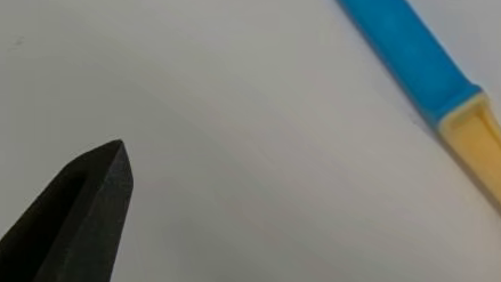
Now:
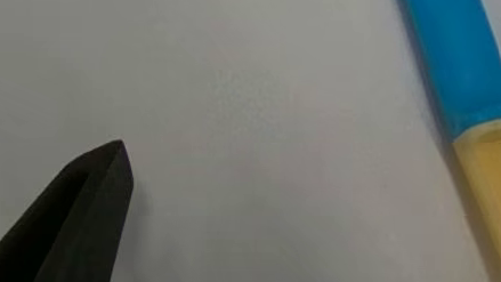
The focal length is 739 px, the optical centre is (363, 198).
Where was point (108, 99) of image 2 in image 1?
[192, 183]
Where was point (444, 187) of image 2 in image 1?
[442, 163]
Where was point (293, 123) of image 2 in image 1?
[320, 155]
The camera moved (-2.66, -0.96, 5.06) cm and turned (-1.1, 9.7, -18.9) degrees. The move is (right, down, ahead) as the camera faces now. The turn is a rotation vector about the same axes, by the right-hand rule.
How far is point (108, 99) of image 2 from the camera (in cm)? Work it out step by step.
Same point in image 1: (192, 183)
Lens distortion: small
Without the rotation = (192, 183) rotated by (1.1, -9.7, 18.9) degrees = (73, 89)
Shift in x = 73 - 108 = -35 px
Pixels from centre = 73 - 363 = -290 px
Depth = (focal length × move right - pixels from centre × move ahead) / shift = (739 × (-2.66) - (-290) × 5.06) / (-35) = (-1965.74 - (-1467.4)) / (-35) = -498.34 / (-35) = 14.2 cm
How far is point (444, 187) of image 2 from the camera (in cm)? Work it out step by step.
Same point in image 1: (442, 163)
Lens distortion: small
Without the rotation = (442, 163) rotated by (1.1, -9.7, 18.9) degrees = (328, 156)
Shift in x = 328 - 444 = -116 px
Pixels from centre = 328 - 363 = -35 px
Depth = (focal length × move right - pixels from centre × move ahead) / shift = (739 × (-2.66) - (-35) × 5.06) / (-116) = (-1965.74 - (-177.1)) / (-116) = -1788.64 / (-116) = 15.4 cm
